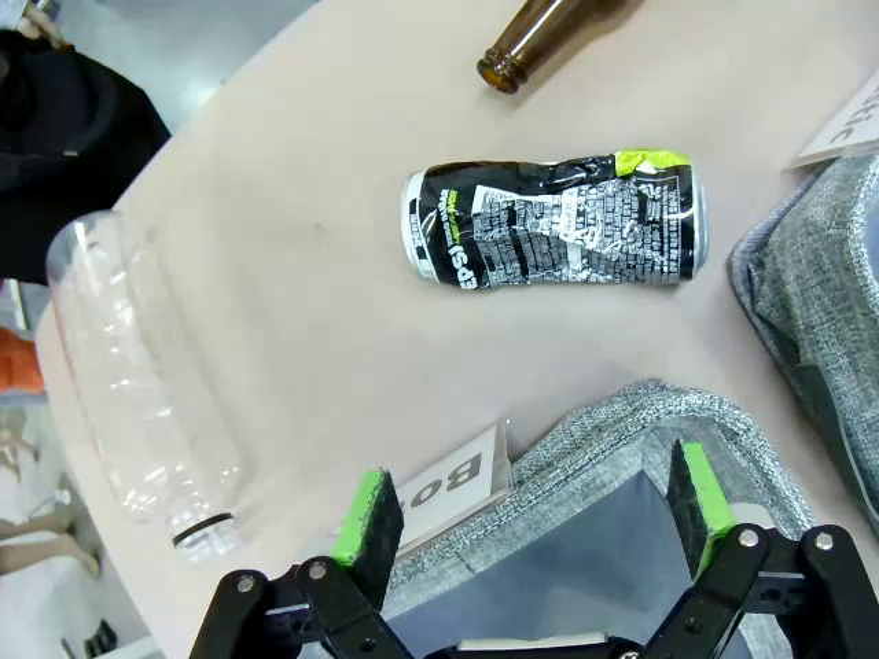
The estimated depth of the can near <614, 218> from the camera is 0.194 meters.
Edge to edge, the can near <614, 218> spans 0.054 meters.
